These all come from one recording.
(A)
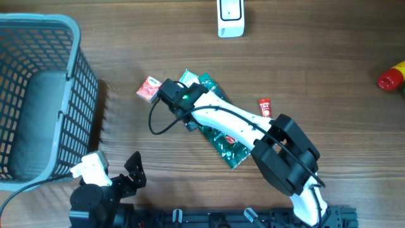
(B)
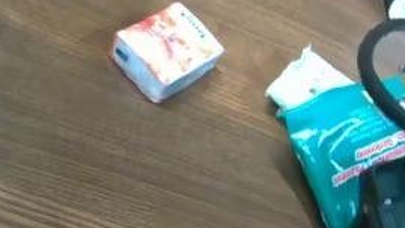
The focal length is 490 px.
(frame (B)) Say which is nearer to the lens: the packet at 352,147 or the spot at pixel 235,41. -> the packet at 352,147
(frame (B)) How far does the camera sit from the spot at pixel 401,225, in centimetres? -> approximately 26.5 cm
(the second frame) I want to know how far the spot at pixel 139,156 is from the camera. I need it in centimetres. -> approximately 32.9 cm
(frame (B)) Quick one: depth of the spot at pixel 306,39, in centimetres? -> approximately 49.1 cm
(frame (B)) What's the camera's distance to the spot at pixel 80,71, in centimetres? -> approximately 34.8 cm
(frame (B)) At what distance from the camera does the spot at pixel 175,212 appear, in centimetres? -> approximately 31.7 cm
